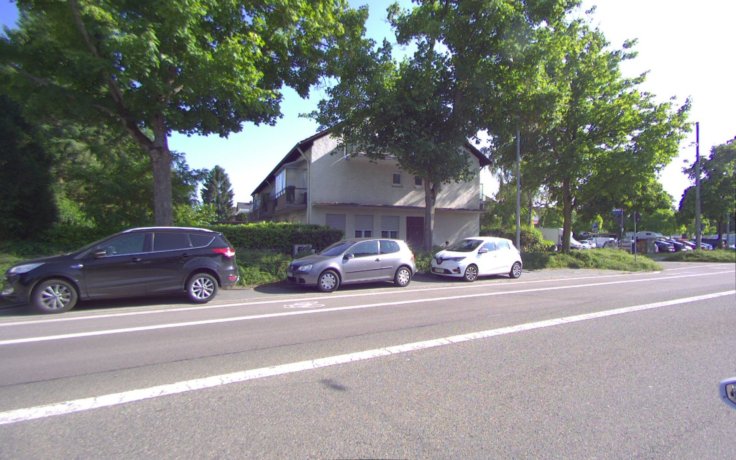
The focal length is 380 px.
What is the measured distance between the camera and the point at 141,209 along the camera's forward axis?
47.6 feet

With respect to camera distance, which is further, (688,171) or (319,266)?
(688,171)

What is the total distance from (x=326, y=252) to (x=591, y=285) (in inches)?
317

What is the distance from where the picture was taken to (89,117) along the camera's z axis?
460 inches

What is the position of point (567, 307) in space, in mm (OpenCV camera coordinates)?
(3883, 1416, 7450)

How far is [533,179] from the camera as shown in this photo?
24827 millimetres

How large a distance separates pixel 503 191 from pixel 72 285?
29.9 meters

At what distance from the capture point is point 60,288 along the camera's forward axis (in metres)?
7.58

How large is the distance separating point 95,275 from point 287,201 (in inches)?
586

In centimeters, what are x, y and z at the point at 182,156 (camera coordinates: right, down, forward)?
(-774, -301, 1550)

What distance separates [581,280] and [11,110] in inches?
783

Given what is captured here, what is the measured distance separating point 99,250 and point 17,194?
781cm

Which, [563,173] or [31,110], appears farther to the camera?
[563,173]

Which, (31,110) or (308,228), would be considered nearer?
(31,110)

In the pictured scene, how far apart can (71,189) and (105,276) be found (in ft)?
70.9

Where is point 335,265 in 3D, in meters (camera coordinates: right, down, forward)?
(-1.00, 0.89, 10.64)

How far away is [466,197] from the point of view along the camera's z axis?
26.3m

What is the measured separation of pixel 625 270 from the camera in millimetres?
18283

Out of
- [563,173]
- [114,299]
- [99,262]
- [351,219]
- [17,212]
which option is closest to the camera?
[99,262]

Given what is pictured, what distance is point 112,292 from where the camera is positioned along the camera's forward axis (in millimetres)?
7949

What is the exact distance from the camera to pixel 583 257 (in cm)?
2059

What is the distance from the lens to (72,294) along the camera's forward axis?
298 inches

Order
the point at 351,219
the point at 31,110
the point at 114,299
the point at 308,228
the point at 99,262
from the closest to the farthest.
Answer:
1. the point at 99,262
2. the point at 114,299
3. the point at 31,110
4. the point at 308,228
5. the point at 351,219
